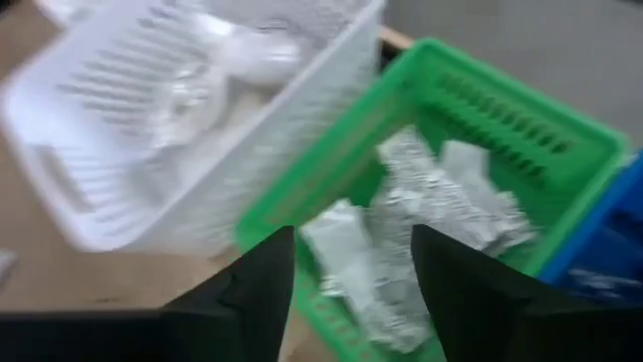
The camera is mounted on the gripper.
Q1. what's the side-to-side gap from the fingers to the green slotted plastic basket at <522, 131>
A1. Roughly 89 mm to the right.

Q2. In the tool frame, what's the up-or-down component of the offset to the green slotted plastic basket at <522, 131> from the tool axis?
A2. Nudge it 21 mm up.

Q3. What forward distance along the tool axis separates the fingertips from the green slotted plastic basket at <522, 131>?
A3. 70 mm from the fingertips.

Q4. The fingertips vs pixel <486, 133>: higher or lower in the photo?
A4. In the photo, the fingertips appear lower than pixel <486, 133>.

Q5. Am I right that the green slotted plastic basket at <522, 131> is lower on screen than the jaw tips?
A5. No.

